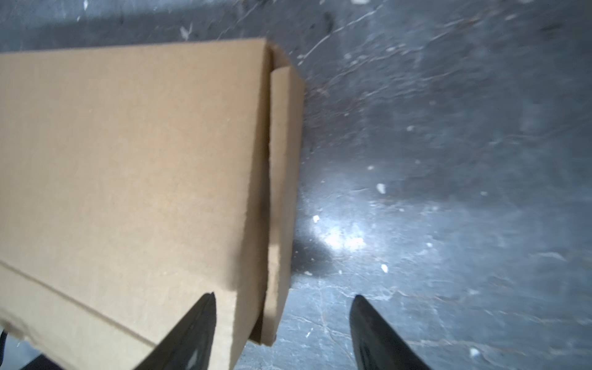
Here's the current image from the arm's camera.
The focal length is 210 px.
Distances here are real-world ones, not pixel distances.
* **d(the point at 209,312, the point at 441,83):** 6.2 inches
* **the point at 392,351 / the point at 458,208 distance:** 4.1 inches
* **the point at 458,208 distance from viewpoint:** 5.0 inches
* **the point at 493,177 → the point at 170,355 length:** 6.7 inches
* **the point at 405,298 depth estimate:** 6.0 inches
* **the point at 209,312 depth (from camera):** 3.4 inches
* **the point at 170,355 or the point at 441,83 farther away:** the point at 441,83
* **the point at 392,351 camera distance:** 2.4 inches
